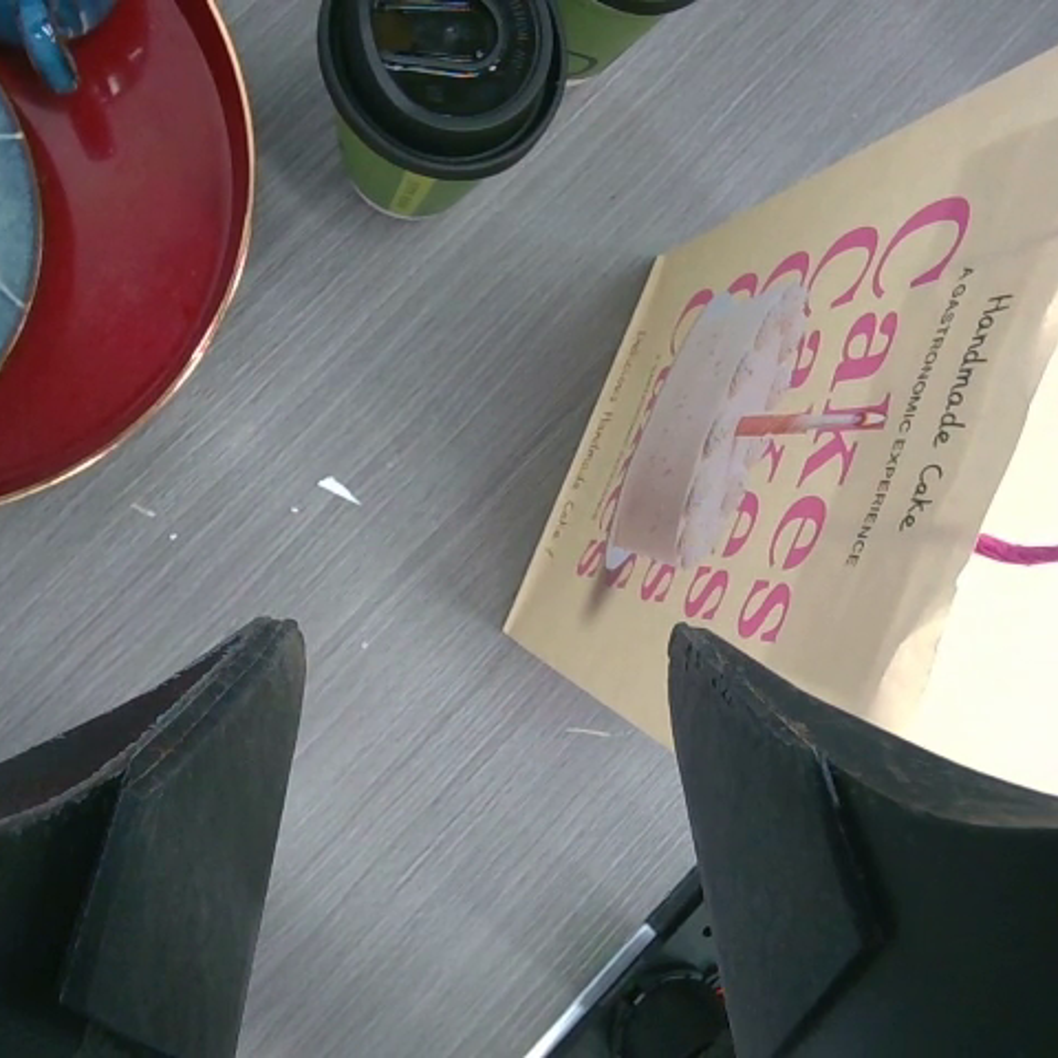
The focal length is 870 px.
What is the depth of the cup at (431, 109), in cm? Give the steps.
Physical size: about 7.9 cm
Edge pixels: (336, 109), (556, 109)
Size in the image = 556 - 336 = 220 px
Distance = focal length * physical size / size in the image = 870 * 7.9 / 220 = 31.2 cm
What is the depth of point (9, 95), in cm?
36.5
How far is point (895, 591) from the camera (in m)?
0.195
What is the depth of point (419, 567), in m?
0.424
